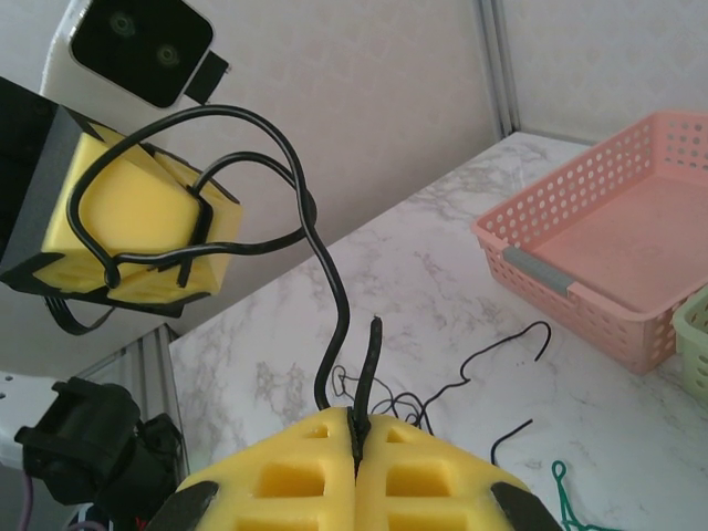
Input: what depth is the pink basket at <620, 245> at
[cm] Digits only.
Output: 48.2
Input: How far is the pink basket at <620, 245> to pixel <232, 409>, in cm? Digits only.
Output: 47.9
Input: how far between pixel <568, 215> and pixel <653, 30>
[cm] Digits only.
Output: 25.4
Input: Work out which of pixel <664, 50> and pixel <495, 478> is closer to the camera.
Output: pixel <495, 478>
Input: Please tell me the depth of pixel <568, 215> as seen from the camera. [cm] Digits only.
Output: 52.5
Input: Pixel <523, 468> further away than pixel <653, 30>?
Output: Nope.
